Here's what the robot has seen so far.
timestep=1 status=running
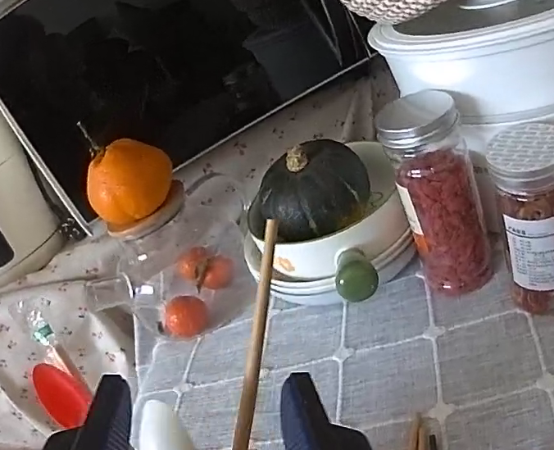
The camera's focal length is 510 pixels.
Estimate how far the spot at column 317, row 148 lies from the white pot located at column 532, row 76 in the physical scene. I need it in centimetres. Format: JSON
{"estimate_cm": 19.8}

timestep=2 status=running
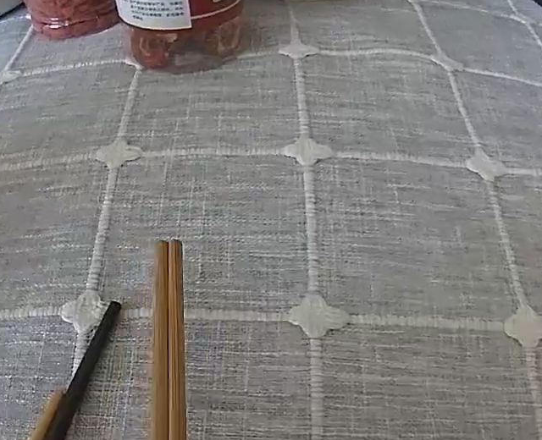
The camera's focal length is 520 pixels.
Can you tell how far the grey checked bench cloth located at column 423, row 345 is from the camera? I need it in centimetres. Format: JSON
{"estimate_cm": 15.1}

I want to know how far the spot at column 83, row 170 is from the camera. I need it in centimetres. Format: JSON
{"estimate_cm": 19.4}

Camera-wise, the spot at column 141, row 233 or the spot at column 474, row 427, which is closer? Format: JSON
{"estimate": "spot at column 474, row 427"}

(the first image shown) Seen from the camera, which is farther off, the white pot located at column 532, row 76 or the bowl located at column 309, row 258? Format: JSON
{"estimate": "bowl"}

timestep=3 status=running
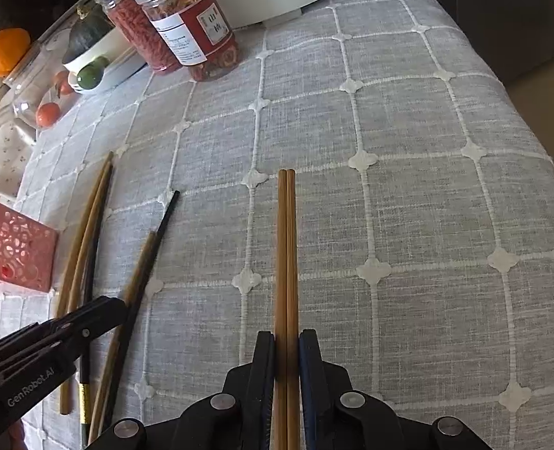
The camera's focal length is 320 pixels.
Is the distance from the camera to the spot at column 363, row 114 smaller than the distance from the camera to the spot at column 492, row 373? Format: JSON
{"estimate": false}

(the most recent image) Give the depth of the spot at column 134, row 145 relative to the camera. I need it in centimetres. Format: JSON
{"estimate_cm": 27.5}

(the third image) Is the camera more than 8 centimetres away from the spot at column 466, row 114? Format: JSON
{"estimate": true}

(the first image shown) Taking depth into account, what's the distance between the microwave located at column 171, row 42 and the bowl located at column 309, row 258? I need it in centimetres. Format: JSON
{"estimate_cm": 26.5}

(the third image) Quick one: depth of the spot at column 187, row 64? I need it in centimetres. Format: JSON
{"estimate_cm": 25.8}

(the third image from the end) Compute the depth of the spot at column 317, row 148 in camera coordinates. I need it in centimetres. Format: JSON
{"estimate_cm": 43.3}

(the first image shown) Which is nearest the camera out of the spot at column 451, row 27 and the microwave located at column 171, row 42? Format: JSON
{"estimate": "spot at column 451, row 27"}

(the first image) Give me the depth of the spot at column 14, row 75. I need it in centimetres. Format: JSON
{"estimate_cm": 43.3}

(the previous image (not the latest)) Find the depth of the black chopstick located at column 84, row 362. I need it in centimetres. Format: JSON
{"estimate_cm": 14.3}

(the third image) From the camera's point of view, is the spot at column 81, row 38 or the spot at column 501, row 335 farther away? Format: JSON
{"estimate": "spot at column 81, row 38"}

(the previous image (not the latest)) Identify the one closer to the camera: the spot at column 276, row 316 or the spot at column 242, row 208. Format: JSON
{"estimate": "spot at column 276, row 316"}

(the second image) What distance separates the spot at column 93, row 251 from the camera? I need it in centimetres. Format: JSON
{"estimate_cm": 17.1}

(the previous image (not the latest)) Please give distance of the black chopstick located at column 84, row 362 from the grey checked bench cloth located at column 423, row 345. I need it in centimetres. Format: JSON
{"estimate_cm": 10.3}

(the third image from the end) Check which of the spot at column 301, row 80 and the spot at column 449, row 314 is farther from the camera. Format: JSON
{"estimate": "spot at column 301, row 80"}

